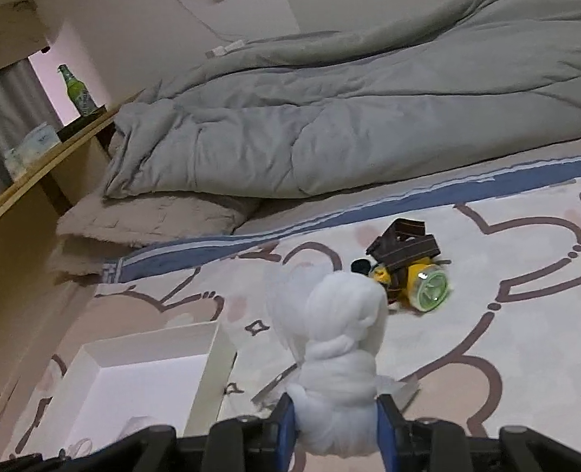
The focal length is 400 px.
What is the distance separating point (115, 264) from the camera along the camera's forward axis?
31.17 inches

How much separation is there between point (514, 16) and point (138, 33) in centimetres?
111.4

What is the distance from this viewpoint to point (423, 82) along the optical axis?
2.167 ft

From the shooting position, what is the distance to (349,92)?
758 millimetres

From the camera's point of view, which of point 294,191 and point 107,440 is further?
point 294,191

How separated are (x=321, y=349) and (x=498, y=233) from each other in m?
0.388

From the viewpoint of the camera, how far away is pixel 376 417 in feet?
0.388

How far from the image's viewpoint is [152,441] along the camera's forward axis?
80 mm

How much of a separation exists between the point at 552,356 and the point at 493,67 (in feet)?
1.739

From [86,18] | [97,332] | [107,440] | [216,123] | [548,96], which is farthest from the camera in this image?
[86,18]

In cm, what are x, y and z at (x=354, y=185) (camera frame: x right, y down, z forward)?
(11.2, -9.0, 70.8)

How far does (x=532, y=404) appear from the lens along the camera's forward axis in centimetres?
25.9

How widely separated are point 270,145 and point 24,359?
0.670 meters

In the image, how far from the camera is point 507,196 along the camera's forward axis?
0.467 meters

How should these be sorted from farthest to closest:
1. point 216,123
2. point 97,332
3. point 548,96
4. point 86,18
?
point 86,18
point 216,123
point 97,332
point 548,96

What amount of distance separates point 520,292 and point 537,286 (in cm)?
2.0

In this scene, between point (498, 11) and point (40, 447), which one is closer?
point (40, 447)

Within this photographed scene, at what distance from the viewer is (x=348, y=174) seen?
69.5 cm

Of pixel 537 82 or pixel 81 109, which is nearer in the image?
pixel 537 82

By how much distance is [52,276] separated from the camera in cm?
102.6

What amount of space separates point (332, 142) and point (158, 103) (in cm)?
40.7

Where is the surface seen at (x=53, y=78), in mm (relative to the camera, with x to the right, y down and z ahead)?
(-883, -615, 1235)

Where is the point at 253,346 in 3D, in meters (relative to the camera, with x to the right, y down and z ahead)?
(-0.047, 0.134, 0.483)
